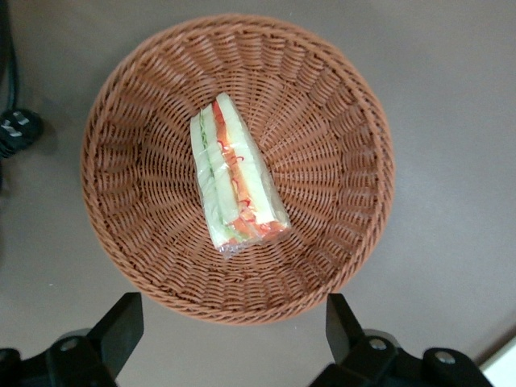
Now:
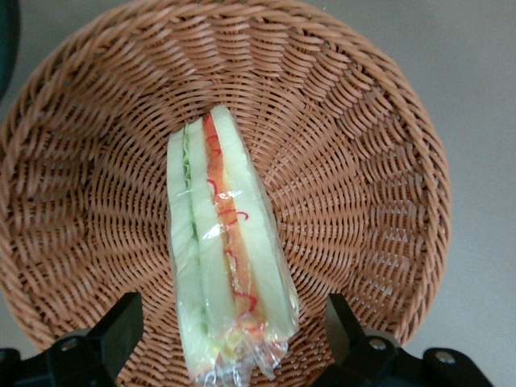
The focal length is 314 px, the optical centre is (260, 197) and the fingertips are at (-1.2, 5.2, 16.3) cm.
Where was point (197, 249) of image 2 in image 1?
[214, 180]
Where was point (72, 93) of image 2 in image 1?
[125, 97]
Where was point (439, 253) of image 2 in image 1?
[387, 179]
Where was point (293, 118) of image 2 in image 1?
[275, 96]
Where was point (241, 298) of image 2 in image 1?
[242, 203]
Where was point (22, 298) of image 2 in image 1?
[108, 236]
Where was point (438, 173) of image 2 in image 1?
[378, 122]
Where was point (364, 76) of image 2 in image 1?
[316, 59]
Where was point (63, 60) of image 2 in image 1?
[120, 76]
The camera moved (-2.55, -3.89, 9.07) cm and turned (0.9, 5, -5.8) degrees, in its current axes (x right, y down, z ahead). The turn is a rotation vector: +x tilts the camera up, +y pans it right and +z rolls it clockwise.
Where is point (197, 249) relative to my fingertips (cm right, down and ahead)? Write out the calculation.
Match in image 1: (214, 180)
Lens distortion: small
Without the rotation = (214, 180) rotated by (-0.9, -5, 5.8) degrees = (187, 179)
Shift in y = 179 - 249 = -70 px
Pixels from centre = 179 - 197 = -18 px
Depth = (focal length * move down - pixels from centre * move ahead) / shift = (314 * (-3.89) - (-18) * 9.07) / (-70) = (-1221.46 - (-163.26)) / (-70) = -1058.2 / (-70) = 15.1 cm
Right of the camera = (x - centre x) * depth / focal length = (197 - 260) * 15.1 / 314 = -3.0 cm
Down from the camera = (y - centre y) * depth / focal length = (249 - 197) * 15.1 / 314 = 2.5 cm
From the fingertips = (right, down, depth) - fingertips = (-3.0, 2.5, 15.1) - (-1.2, 5.2, 16.3) = (-1.8, -2.7, -1.2) cm
Between the fingers? no
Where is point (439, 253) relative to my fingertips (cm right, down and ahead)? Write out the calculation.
Match in image 1: (387, 179)
Lens distortion: small
Without the rotation = (387, 179) rotated by (-0.9, -5, 5.8) degrees = (357, 196)
Shift in x = 357 - 439 = -82 px
Pixels from centre = 357 - 260 = 97 px
Depth = (focal length * move right - pixels from centre * move ahead) / shift = (314 * (-2.55) - 97 * 9.07) / (-82) = (-800.7 - 879.79) / (-82) = -1680.49 / (-82) = 20.5 cm
Right of the camera = (x - centre x) * depth / focal length = (439 - 260) * 20.5 / 314 = 11.7 cm
Down from the camera = (y - centre y) * depth / focal length = (253 - 197) * 20.5 / 314 = 3.7 cm
From the fingertips = (right, down, depth) - fingertips = (11.7, 3.7, 20.5) - (-1.2, 5.2, 16.3) = (12.9, -1.5, 4.2) cm
Between the fingers? no
